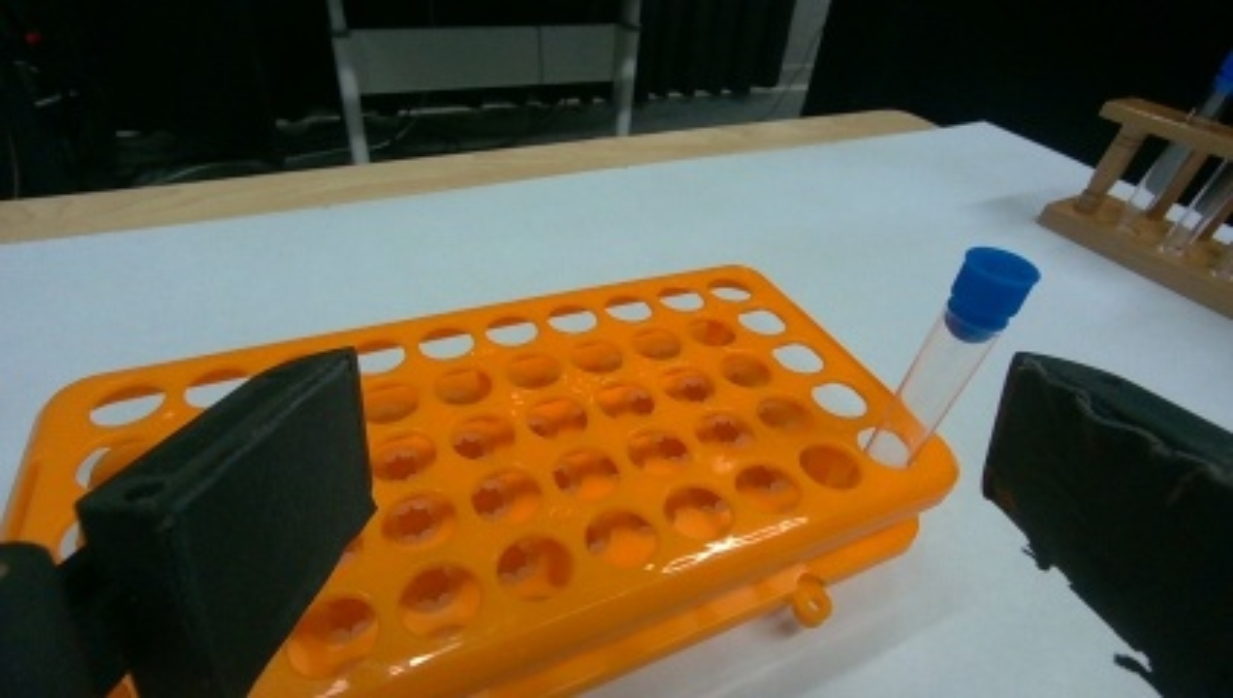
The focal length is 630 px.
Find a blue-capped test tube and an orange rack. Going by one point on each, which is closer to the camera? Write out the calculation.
Blue-capped test tube: at (995, 280), depth ≈ 14.5 cm
Orange rack: at (632, 490), depth ≈ 17.1 cm
Comparison: 14.5 < 17.1
Closer to the camera: blue-capped test tube
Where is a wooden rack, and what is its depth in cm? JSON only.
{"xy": [1080, 216], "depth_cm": 42.4}
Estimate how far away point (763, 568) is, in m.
0.166
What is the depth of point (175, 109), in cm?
151.8
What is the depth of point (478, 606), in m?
0.143
